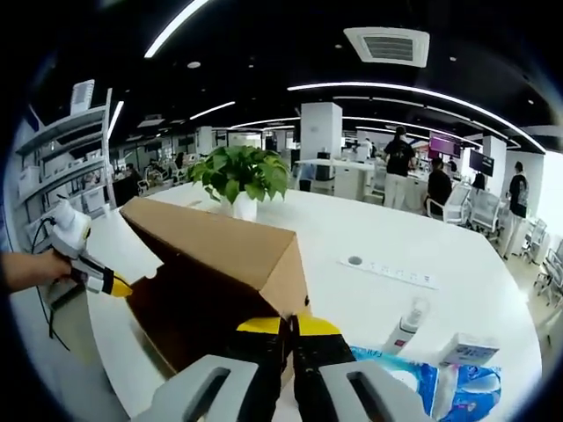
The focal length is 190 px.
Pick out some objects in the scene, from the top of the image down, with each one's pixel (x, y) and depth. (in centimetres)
green potted plant: [237, 177], 59.2 cm
white office chair: [378, 179], 272.5 cm
clear plastic bottle: [409, 323], 18.0 cm

